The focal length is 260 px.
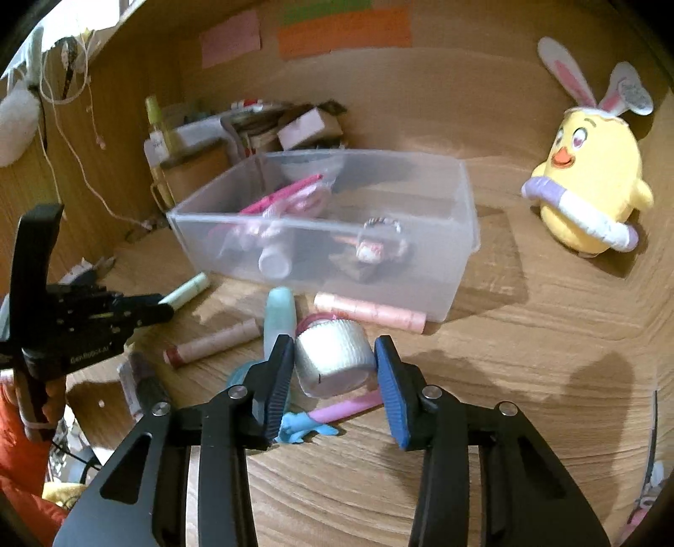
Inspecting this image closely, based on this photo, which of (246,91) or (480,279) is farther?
(246,91)

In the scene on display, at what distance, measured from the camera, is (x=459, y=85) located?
245 mm

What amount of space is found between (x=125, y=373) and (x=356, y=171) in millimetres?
310

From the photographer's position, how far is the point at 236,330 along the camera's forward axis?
18.3cm

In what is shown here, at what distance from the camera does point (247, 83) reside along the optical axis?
344 mm

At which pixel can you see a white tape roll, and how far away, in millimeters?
(333,358), 107 millimeters

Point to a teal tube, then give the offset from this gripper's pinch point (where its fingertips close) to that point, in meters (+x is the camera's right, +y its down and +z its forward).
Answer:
(280, 320), offset (-0.038, -0.007, 0.055)

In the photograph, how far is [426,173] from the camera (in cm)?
24.7

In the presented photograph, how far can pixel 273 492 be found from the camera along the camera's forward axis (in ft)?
0.35

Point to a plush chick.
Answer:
(590, 185)

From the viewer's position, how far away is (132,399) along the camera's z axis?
0.14 m

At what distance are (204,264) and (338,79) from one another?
0.32m

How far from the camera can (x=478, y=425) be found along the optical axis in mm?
60

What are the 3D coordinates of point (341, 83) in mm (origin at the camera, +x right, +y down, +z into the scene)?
(14, -292, 305)

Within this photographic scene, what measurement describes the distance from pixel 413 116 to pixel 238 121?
0.24 meters

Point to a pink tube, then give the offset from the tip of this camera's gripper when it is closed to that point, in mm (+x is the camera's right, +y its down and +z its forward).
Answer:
(371, 314), offset (27, -12, 51)

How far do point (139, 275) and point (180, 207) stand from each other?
14.5 cm

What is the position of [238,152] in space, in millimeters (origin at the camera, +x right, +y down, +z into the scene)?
(-127, -174, 311)

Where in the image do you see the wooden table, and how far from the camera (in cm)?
(506, 379), 13.6 cm

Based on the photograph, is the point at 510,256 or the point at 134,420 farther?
the point at 510,256

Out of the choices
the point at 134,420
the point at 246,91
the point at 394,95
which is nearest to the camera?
the point at 134,420

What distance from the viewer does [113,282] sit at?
28.1 cm

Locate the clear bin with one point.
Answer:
(459,236)
